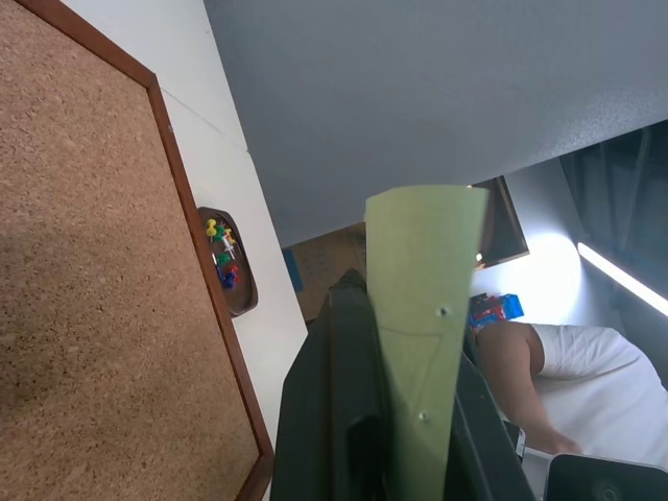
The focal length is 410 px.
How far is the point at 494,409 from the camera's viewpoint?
63 millimetres

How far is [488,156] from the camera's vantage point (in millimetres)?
879

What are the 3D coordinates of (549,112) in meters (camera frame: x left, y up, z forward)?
(-0.433, 0.288, 0.820)

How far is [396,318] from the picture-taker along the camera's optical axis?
0.209 ft

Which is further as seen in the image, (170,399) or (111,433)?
(170,399)

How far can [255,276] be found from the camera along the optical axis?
0.435m

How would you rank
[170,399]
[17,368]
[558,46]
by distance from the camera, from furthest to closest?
1. [558,46]
2. [170,399]
3. [17,368]

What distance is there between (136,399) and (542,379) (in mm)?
849

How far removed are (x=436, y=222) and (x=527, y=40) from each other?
32.34 inches

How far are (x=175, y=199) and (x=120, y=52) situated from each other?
0.094 metres

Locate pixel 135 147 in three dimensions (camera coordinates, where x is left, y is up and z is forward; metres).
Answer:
(0.114, 0.062, 0.235)

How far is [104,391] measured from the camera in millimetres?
155

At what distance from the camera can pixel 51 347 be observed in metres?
0.138

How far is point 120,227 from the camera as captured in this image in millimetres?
197

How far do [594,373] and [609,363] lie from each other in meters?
0.036

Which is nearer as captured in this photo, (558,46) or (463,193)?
(463,193)

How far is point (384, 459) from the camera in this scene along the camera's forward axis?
0.200 feet
